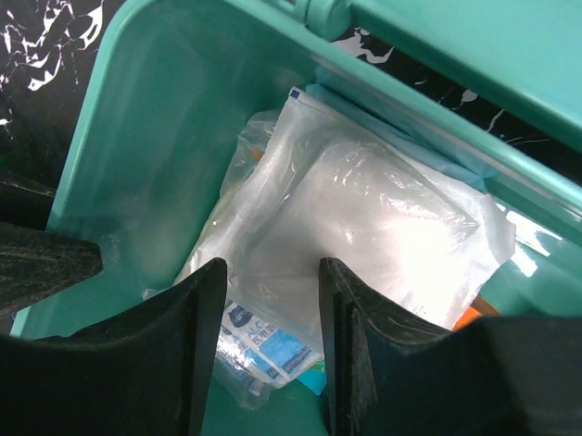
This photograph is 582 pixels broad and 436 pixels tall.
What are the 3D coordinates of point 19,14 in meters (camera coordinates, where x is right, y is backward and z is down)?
(-0.173, -0.232, -0.130)

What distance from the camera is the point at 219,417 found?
0.17 meters

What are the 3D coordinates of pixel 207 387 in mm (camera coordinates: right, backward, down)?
(-26, -114, 53)

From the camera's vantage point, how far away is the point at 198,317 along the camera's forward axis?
0.339ft

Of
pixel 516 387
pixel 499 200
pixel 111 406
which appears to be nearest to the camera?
pixel 516 387

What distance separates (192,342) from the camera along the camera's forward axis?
96mm

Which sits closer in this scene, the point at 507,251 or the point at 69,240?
the point at 69,240

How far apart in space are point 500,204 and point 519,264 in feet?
0.11

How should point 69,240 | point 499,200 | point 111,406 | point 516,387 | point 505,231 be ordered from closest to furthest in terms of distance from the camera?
point 516,387 → point 111,406 → point 69,240 → point 505,231 → point 499,200

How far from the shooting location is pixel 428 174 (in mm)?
142

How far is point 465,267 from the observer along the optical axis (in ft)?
0.48

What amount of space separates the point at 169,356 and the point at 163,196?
6.7cm

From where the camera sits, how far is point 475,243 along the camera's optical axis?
5.63 inches

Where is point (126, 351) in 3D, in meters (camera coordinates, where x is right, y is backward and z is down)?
(-0.026, -0.058, 0.021)

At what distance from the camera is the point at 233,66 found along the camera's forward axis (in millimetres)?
110

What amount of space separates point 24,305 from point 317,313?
0.10 m

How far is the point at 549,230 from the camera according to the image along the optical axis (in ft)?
0.55

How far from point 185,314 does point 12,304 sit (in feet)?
0.15

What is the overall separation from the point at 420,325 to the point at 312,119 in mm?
92

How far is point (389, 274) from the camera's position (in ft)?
0.47

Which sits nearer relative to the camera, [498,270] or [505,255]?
[505,255]

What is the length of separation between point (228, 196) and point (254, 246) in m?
0.03

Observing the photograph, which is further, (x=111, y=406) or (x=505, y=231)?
(x=505, y=231)
